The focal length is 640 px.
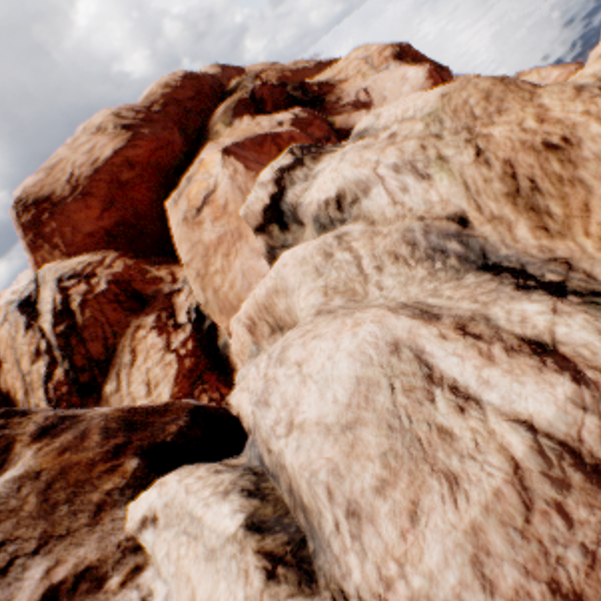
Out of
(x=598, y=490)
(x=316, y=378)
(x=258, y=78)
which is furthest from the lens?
(x=258, y=78)

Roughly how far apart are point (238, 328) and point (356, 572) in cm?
597

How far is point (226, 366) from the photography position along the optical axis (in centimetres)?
3765

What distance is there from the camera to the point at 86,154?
145 ft

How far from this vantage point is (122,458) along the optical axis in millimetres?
5683

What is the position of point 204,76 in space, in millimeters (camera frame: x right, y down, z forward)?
(-7461, -18256, 55440)

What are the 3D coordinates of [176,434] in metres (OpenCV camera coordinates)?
(-1.06, 1.20, 5.79)

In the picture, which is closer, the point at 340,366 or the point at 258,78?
the point at 340,366

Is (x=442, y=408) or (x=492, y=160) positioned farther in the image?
(x=492, y=160)

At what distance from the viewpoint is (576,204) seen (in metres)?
3.88

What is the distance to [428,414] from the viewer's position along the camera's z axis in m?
3.15

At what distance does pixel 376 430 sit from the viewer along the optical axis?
323 centimetres

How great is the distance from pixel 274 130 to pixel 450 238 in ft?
130

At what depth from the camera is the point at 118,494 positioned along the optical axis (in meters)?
5.41

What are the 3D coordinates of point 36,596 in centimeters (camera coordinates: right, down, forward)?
(-188, 217, 485)

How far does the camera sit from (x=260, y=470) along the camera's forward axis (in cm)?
435

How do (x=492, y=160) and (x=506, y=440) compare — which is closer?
(x=506, y=440)

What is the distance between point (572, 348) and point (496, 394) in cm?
46

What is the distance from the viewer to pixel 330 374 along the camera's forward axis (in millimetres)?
3641

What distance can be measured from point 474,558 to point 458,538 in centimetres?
11

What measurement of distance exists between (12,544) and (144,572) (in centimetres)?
126

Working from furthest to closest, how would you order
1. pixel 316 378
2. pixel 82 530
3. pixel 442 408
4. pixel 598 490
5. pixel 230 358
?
1. pixel 230 358
2. pixel 82 530
3. pixel 316 378
4. pixel 442 408
5. pixel 598 490

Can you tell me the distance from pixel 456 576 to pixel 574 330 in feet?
4.51
